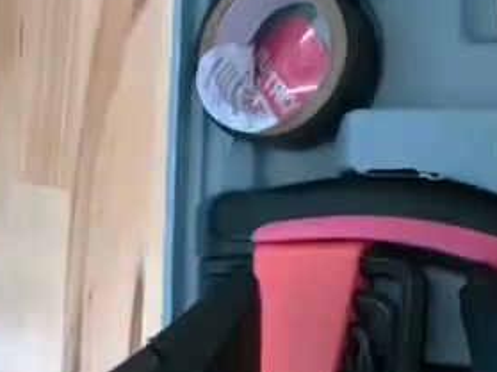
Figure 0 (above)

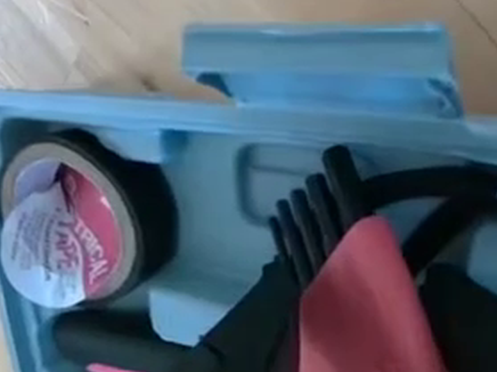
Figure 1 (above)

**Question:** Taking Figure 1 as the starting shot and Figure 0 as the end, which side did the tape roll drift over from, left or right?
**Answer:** Left.

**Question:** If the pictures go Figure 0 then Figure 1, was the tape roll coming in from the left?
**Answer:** No.

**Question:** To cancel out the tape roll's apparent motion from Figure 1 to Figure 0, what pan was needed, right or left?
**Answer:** Right.

